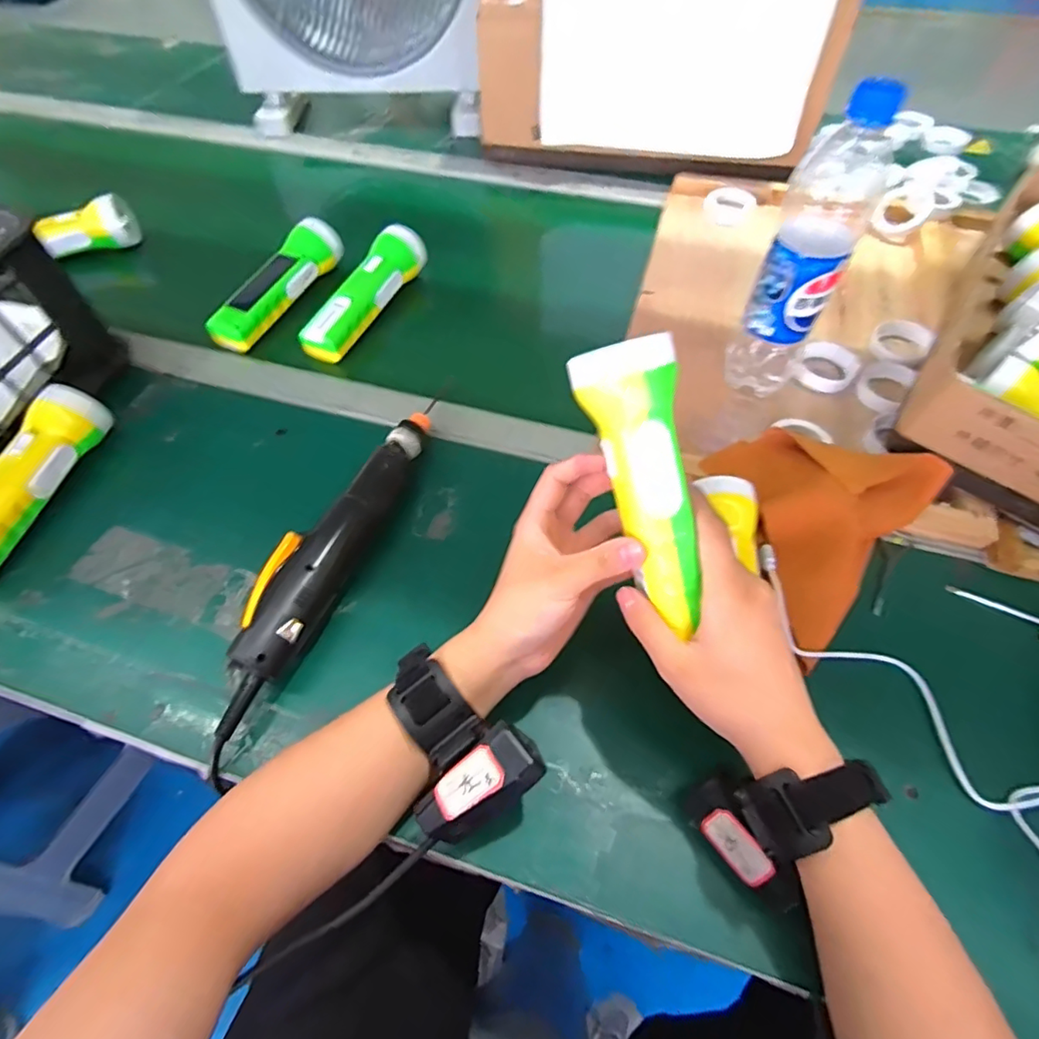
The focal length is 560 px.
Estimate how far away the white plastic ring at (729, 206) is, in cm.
68.1
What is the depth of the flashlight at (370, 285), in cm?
59.0
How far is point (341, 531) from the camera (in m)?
0.41
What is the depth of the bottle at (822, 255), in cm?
43.8
